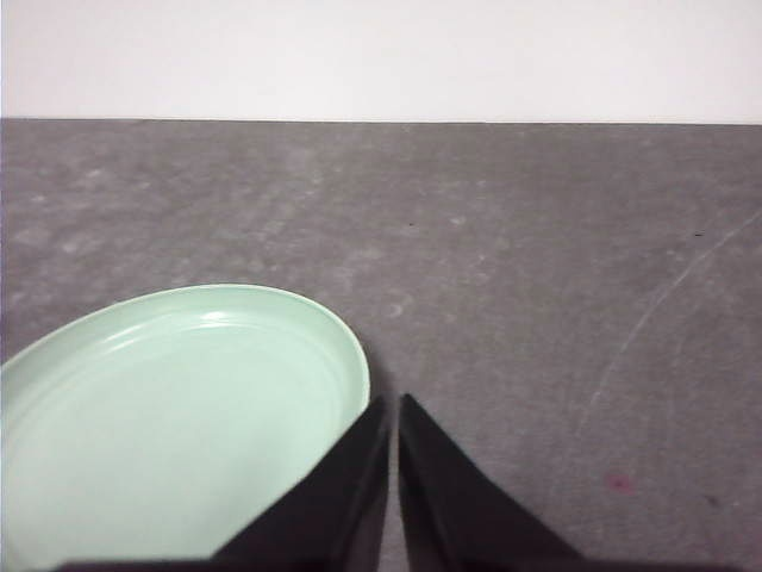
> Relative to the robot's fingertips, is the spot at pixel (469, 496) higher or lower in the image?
lower
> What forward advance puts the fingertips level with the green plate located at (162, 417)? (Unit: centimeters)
13.8 centimeters
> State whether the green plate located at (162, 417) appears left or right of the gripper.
left
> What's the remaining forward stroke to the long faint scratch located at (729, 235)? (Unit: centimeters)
30.9 centimeters
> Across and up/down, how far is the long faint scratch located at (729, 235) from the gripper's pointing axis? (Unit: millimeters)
269 millimeters to the right, 47 millimeters down
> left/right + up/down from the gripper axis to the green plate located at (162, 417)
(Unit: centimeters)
12.2 centimeters to the left, 9.8 centimeters down
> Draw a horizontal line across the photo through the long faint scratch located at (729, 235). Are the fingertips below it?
yes
